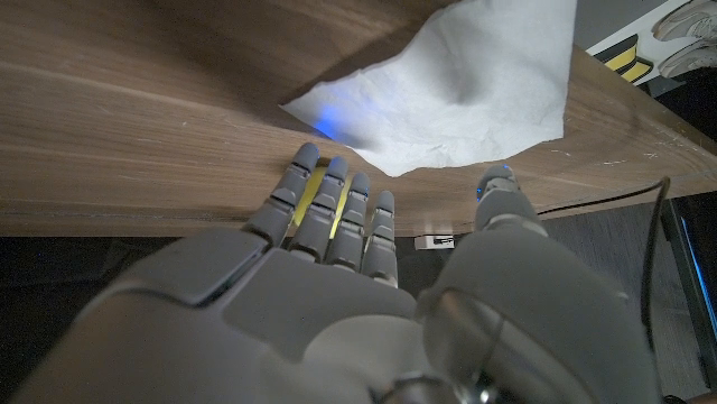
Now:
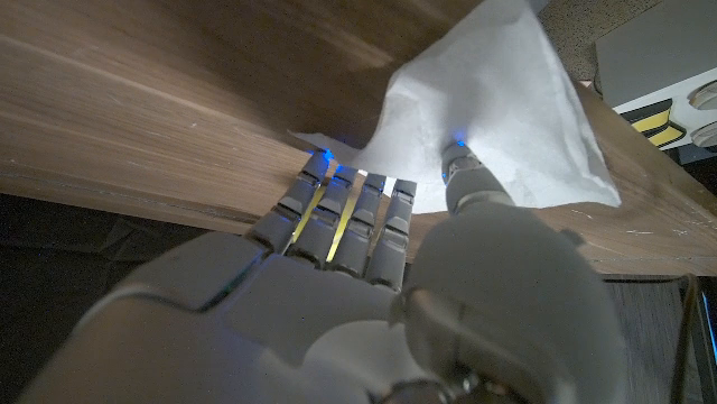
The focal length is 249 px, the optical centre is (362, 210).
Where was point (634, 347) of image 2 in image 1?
[621, 267]
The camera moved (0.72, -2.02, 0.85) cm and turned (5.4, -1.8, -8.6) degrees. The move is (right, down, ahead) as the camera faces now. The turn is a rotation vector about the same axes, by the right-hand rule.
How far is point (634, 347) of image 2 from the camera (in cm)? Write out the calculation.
In image 1: (621, 267)
Lens distortion: small, but non-square pixels can throw off triangulation
Depth by eye ≈ 140.9 cm
